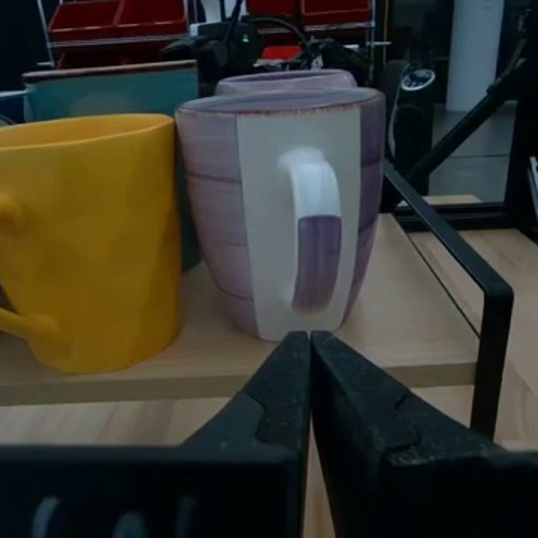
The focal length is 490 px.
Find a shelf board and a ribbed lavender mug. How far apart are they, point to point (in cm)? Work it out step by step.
Shelf board: pixel (407, 328), depth ≈ 23.2 cm
Ribbed lavender mug: pixel (280, 147), depth ≈ 18.2 cm
Gap across the image ≈ 9.6 cm
Depth gap = 23.2 − 18.2 = 5.0 cm
Distance = √(gap across the image² + depth gap²) = √(9.6² + 5.0²) = 10.8 cm
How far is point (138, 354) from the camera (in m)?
0.21
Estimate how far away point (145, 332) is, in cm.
21.2
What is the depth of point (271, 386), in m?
0.08
